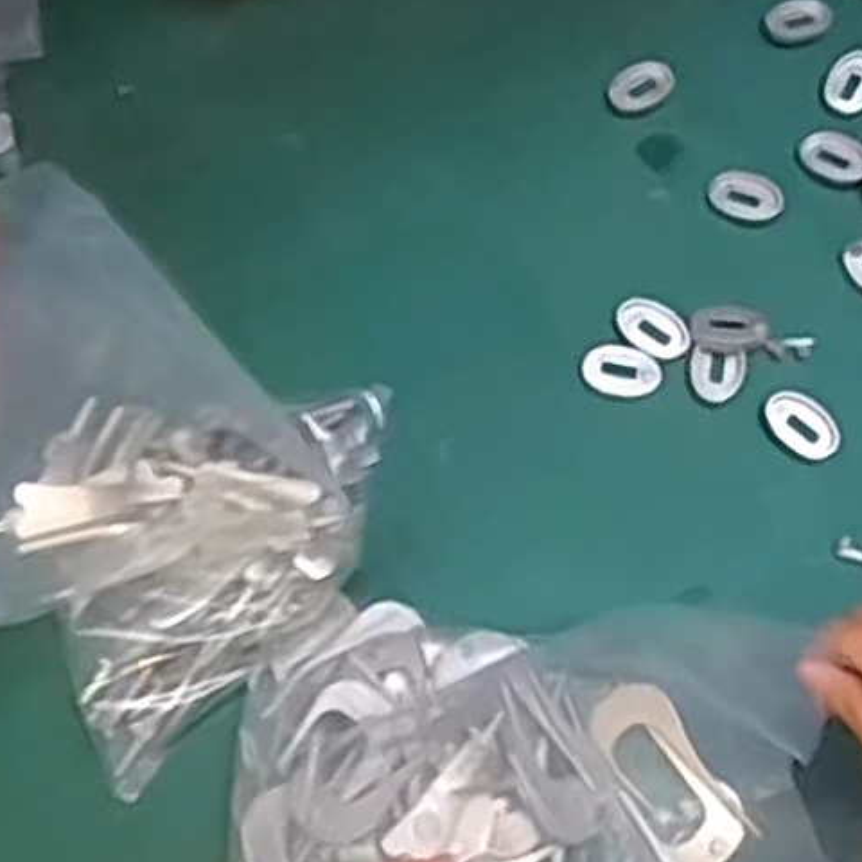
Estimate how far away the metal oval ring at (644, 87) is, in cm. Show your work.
Opposite edges: (607, 86), (675, 86)
Actual size ≈ 3.7 cm
Size in the image = 675 - 607 = 68 px
Focal length ≈ 1360 px
Depth = focal length × actual size / size in the image = 1360 × 3.7 / 68 = 74.0 cm
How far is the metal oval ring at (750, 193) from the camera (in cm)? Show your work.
Opposite edges: (707, 187), (785, 206)
Actual size ≈ 4.2 cm
Size in the image = √((785 - 707)² + (206 - 187)²) = 80 px
Depth = focal length × actual size / size in the image = 1360 × 4.2 / 80 = 71.4 cm
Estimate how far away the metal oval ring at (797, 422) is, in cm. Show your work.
Opposite edges: (768, 397), (836, 452)
Actual size ≈ 4.2 cm
Size in the image = √((836 - 768)² + (452 - 397)²) = 87 px
Depth = focal length × actual size / size in the image = 1360 × 4.2 / 87 = 65.7 cm
